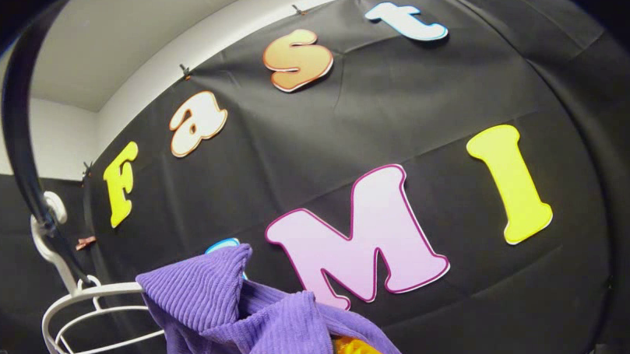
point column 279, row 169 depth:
0.591 m
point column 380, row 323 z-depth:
0.428 m
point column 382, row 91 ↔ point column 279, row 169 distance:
0.338 m
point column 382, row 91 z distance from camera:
0.579 m
